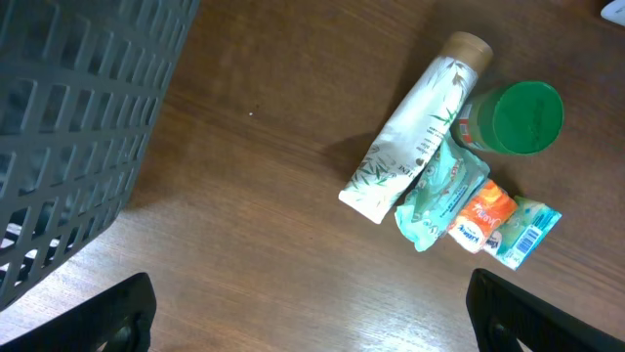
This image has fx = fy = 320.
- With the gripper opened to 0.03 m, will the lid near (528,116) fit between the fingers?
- No
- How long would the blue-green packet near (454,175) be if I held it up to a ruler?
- Approximately 0.118 m
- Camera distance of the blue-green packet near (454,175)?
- Approximately 0.329 m
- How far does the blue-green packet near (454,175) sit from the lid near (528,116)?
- Approximately 0.084 m
